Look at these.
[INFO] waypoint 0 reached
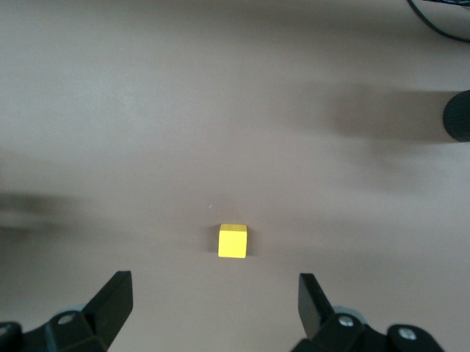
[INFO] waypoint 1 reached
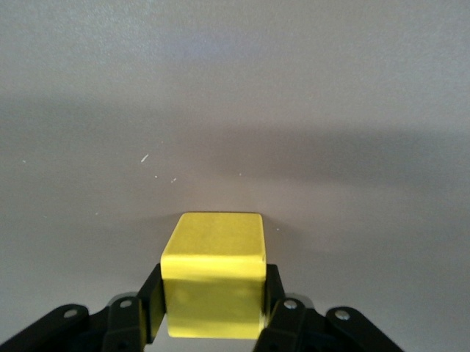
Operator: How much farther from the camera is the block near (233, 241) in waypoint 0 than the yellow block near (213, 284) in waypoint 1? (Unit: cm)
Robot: 37.5 centimeters
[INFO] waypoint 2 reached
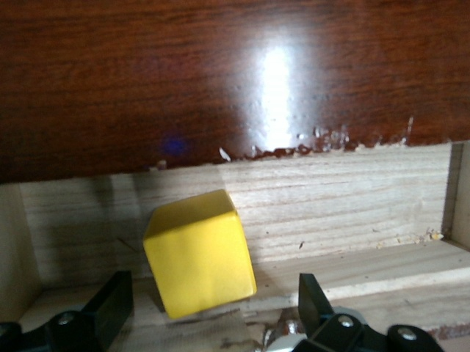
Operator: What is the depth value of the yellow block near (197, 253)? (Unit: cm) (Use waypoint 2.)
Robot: about 13.9 centimeters
